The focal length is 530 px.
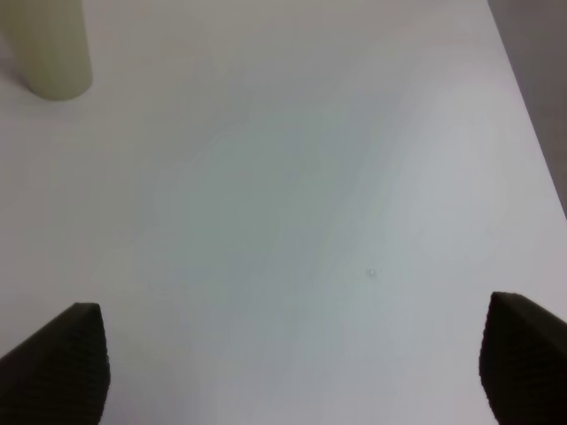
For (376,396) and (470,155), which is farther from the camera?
(470,155)

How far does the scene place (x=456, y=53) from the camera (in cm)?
59.5

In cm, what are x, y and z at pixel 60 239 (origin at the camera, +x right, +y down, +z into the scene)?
(-16.4, 1.8, 39.9)

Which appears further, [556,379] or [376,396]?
[376,396]

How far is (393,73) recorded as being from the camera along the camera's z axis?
1.845 feet

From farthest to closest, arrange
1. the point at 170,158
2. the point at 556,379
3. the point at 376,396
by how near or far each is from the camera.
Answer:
the point at 170,158 → the point at 376,396 → the point at 556,379

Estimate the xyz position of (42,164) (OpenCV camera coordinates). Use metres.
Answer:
(-0.194, -0.042, 0.438)

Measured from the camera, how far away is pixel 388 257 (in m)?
0.422

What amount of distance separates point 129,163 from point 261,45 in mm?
206

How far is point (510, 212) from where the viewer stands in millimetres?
464

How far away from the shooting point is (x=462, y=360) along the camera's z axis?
0.377 metres

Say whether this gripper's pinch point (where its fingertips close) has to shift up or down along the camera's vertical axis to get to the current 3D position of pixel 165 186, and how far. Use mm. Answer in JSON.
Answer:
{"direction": "up", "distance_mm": 55}

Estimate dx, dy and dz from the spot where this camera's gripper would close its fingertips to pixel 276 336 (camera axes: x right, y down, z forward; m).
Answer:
(-0.008, 0.054, 0.252)

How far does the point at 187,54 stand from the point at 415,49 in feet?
0.813

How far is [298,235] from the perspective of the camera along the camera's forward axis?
42.6 cm

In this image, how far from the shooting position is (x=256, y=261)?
1.335ft

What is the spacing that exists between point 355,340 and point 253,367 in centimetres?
7.4

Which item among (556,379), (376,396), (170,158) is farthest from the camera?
(170,158)

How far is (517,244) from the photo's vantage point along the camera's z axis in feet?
1.456

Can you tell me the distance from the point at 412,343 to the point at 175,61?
346 millimetres

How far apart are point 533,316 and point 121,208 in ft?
1.191

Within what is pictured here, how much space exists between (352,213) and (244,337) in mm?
143

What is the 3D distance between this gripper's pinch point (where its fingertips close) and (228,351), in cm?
25.3

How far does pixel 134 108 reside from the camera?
0.486m

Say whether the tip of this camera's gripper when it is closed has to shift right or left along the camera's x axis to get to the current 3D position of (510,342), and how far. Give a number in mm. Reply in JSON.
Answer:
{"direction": "right", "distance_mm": 41}

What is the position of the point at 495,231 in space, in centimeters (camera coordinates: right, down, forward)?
(17.9, 1.3, 45.0)
